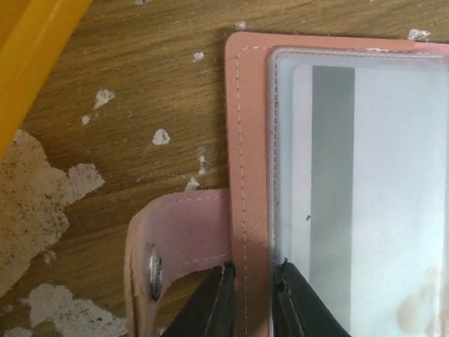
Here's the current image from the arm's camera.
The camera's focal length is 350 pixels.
**Question:** Would the white credit card near column 366, row 205 sit on the right once the photo is rotated through 180 degrees?
**Answer:** no

**Question:** If the white credit card near column 366, row 205 were pushed sideways toward the image's nearest edge, would it go right or left?
**Answer:** right

